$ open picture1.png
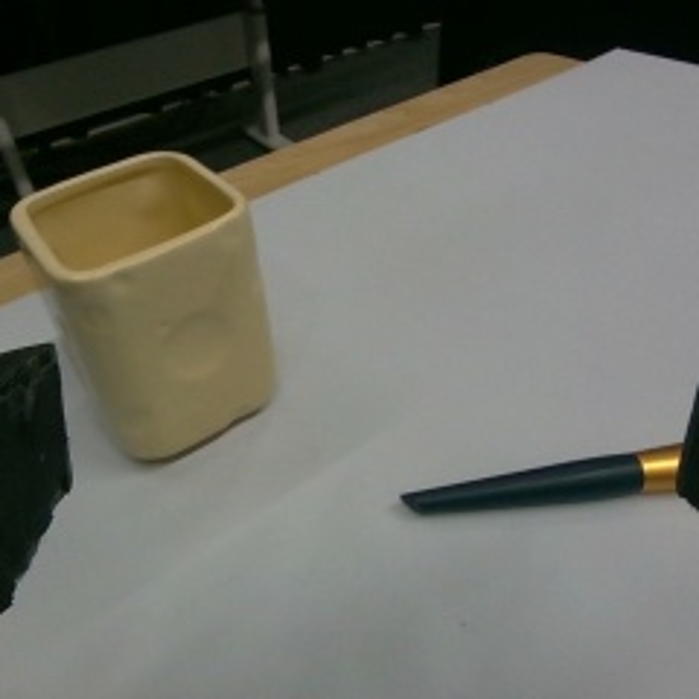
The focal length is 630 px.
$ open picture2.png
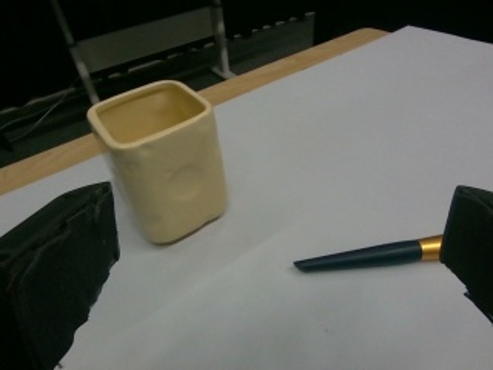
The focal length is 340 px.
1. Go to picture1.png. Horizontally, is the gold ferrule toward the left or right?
Right
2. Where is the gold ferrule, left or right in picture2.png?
Right
